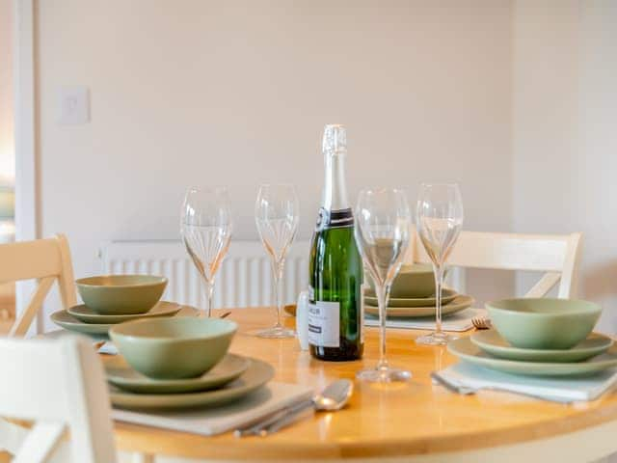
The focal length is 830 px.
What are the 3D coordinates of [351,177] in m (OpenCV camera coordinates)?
(0.14, -0.17, 2.70)

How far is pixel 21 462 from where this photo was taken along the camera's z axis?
2.35 feet

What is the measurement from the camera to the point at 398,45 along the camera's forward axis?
2703 mm

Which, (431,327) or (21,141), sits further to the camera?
(21,141)

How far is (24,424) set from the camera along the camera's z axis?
884 mm

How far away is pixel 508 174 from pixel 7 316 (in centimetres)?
275

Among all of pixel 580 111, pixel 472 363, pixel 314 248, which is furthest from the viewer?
pixel 580 111

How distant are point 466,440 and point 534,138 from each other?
6.65ft

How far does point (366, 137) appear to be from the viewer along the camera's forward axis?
270 cm

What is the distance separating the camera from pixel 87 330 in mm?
1276

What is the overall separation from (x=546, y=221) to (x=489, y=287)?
0.94 feet

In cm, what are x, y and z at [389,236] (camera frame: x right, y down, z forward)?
(10, 1, 106)

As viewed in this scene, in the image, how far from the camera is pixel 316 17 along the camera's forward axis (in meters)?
2.68

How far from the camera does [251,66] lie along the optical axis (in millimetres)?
2672

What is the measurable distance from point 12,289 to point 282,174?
89.6 inches

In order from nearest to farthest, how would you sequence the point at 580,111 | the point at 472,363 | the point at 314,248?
the point at 472,363 < the point at 314,248 < the point at 580,111

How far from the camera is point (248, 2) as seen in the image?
2.66 meters

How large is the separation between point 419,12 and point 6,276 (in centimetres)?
166

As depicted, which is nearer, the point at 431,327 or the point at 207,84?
the point at 431,327

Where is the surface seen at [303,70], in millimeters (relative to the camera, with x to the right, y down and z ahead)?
(-17, -520, 2682)

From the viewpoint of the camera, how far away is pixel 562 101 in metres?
2.60

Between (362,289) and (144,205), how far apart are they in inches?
62.6
